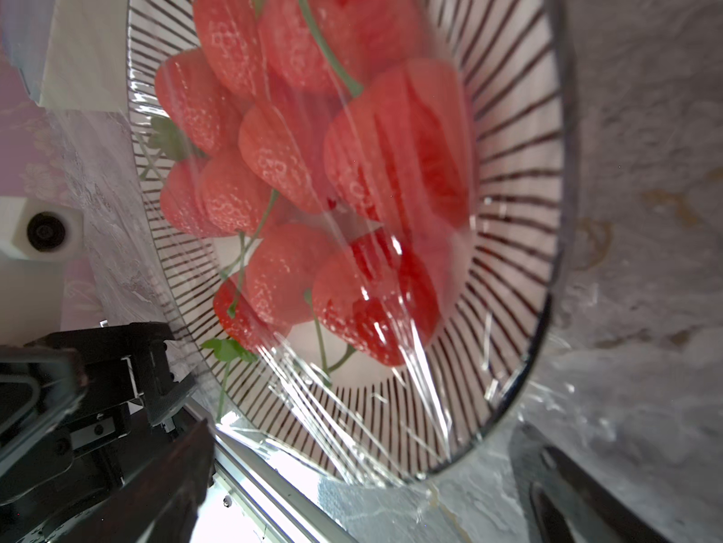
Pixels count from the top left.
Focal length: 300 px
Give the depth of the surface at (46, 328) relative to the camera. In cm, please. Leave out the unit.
17.3
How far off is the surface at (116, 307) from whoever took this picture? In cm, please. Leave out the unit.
45.8
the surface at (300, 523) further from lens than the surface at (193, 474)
Yes
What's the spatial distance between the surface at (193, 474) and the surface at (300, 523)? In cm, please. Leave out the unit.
20.4
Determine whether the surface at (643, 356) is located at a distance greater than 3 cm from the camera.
Yes
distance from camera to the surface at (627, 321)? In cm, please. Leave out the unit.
8.4
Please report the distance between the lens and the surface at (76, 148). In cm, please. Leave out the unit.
38.5
